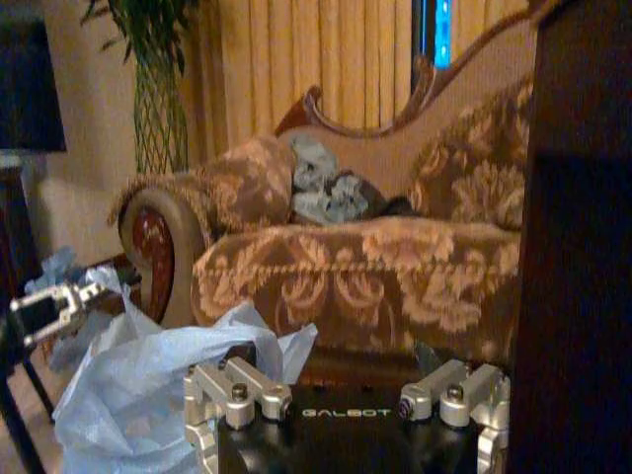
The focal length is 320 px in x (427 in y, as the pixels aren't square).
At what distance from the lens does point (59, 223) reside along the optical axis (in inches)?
80.67

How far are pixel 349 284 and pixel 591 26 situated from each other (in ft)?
2.062

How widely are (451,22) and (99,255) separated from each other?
272.5 cm

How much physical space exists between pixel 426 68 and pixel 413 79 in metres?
0.551

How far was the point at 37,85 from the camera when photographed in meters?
1.855

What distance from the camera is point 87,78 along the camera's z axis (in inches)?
84.34

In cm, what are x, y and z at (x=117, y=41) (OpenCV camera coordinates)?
(-146.1, -109.1, 228.9)

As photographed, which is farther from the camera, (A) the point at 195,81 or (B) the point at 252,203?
(A) the point at 195,81

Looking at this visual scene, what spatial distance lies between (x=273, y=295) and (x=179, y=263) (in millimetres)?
376

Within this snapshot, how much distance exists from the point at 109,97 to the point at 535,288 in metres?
2.714

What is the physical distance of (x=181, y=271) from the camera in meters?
1.078

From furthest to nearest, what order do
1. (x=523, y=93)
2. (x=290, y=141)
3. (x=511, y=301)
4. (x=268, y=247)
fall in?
(x=290, y=141), (x=523, y=93), (x=268, y=247), (x=511, y=301)

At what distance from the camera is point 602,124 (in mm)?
296

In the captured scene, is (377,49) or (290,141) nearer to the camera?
(290,141)

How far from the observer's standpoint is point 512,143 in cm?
130.3

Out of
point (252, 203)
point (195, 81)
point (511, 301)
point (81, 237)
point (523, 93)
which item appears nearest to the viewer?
point (511, 301)

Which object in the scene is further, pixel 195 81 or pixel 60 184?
pixel 195 81

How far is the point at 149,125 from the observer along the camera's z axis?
2.058 m

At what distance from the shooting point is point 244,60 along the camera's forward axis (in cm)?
251.1

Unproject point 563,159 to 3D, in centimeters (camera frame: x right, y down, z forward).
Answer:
(28.2, -7.3, 36.9)

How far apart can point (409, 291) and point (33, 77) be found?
2284 millimetres

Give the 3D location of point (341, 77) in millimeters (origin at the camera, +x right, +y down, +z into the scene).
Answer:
(154, -905, 2323)

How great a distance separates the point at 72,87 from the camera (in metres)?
2.065
